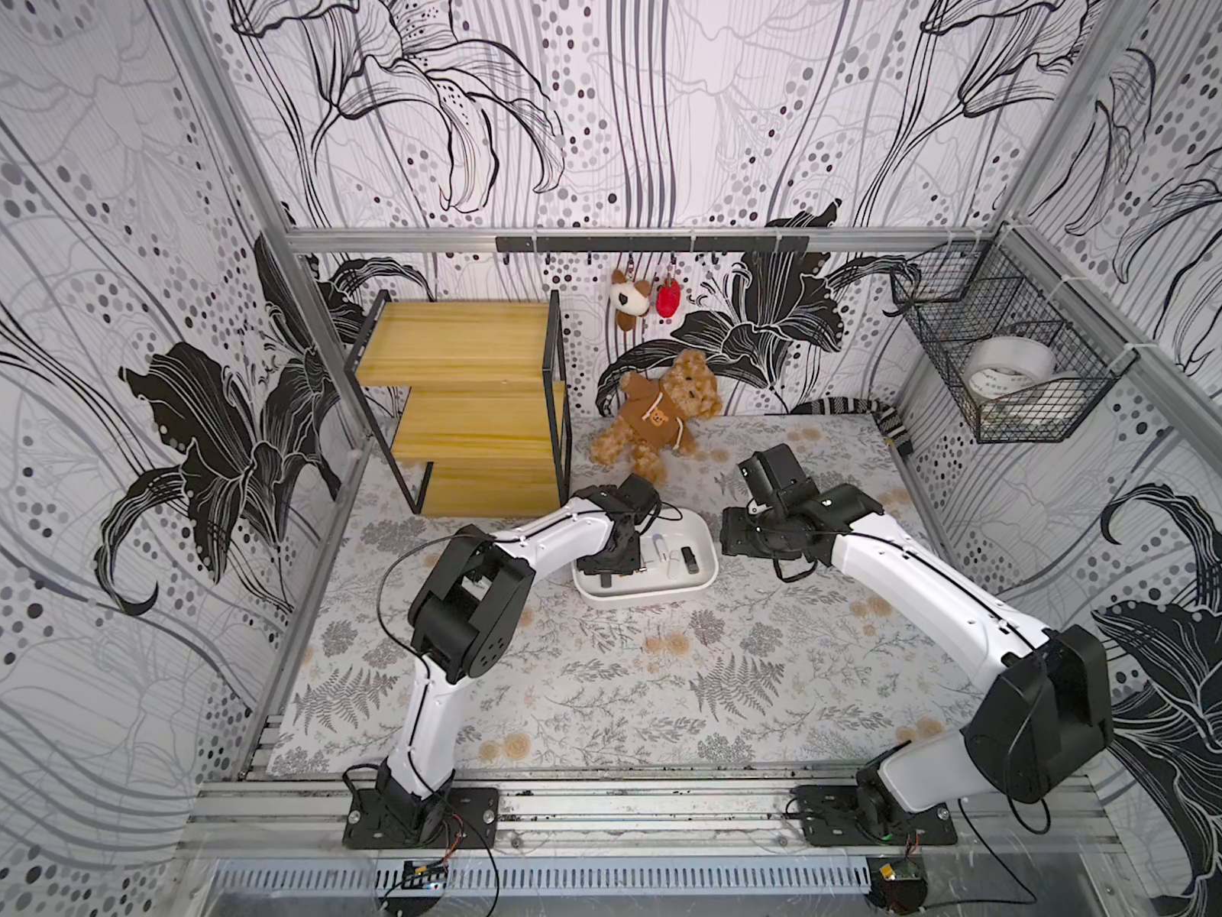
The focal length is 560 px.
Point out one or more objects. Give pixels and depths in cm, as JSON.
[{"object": "brown teddy bear", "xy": [654, 419], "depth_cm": 112.5}, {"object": "white tape roll", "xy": [1003, 364], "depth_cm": 73.5}, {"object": "striped fabric piece", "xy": [887, 415], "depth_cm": 123.2}, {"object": "wooden shelf black metal frame", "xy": [484, 380], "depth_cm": 81.2}, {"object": "black wire basket", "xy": [1025, 354], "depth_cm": 73.9}]
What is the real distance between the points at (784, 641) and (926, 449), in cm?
56.3
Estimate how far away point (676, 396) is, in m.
1.12
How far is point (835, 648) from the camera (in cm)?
90.6
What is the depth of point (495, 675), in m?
0.88
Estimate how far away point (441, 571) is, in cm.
56.3
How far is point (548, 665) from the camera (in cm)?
89.5
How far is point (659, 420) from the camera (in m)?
1.13
